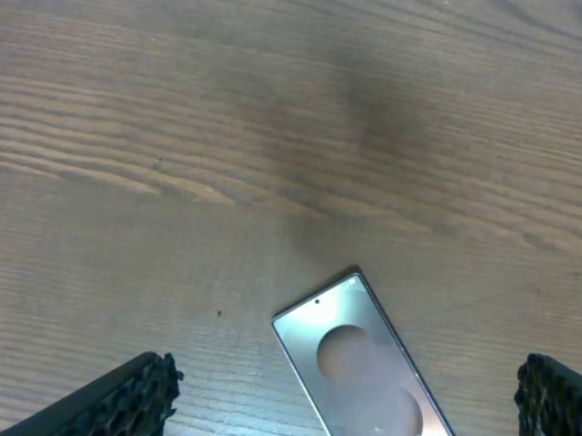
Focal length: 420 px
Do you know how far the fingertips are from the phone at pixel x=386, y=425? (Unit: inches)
9.6 inches

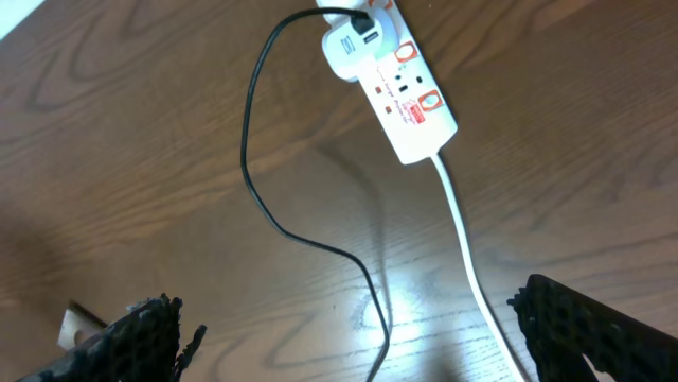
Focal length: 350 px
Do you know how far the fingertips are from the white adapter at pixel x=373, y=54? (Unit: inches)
10.9 inches

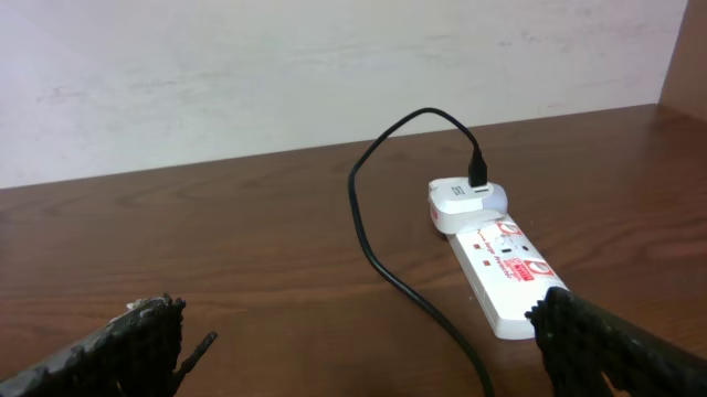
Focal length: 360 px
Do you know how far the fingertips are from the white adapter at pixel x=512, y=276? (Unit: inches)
9.3 inches

